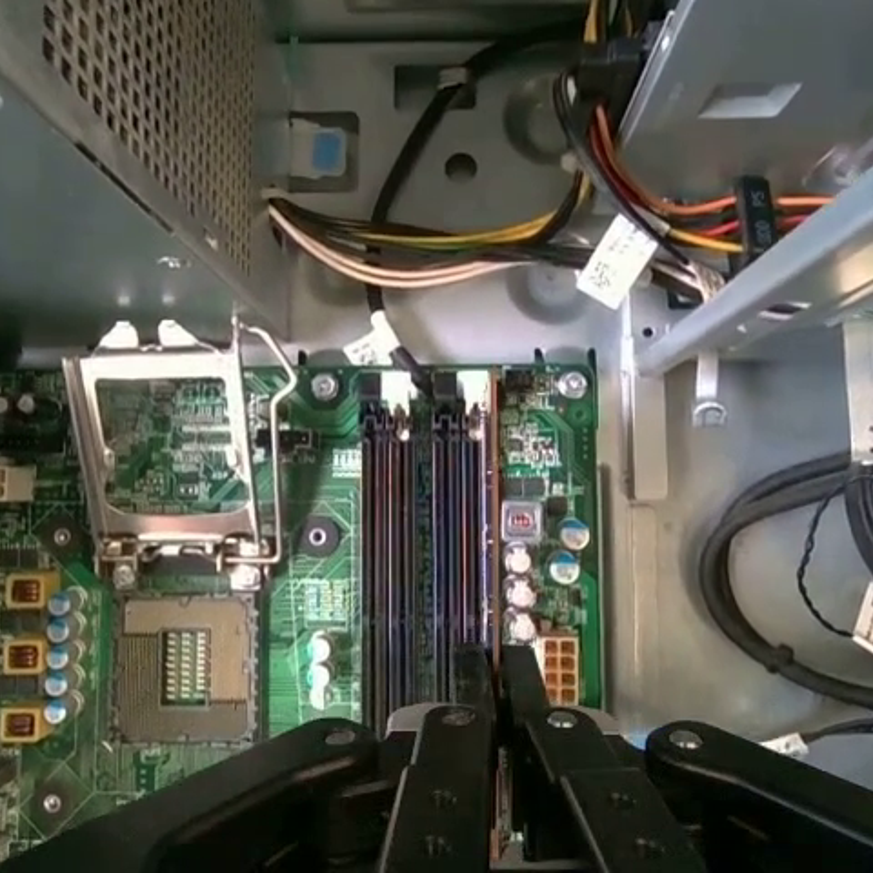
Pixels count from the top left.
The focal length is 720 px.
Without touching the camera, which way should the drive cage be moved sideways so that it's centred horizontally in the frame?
left
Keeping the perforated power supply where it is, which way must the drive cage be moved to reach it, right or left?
left
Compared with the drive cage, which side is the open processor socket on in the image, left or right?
left
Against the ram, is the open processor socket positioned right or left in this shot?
left
